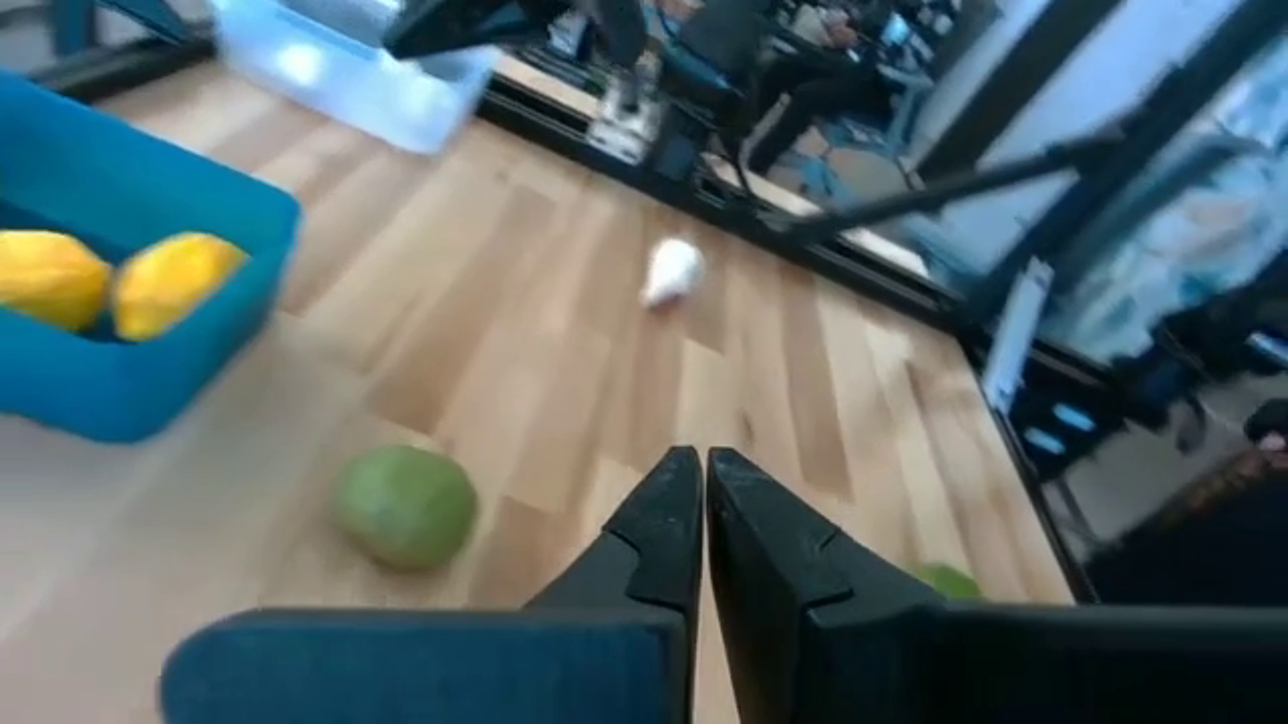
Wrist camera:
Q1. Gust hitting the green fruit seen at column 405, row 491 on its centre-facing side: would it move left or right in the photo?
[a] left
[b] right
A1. a

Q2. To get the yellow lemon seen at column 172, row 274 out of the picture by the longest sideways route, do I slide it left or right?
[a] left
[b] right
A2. b

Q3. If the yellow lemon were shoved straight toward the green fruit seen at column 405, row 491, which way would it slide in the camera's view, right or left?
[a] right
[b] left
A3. a

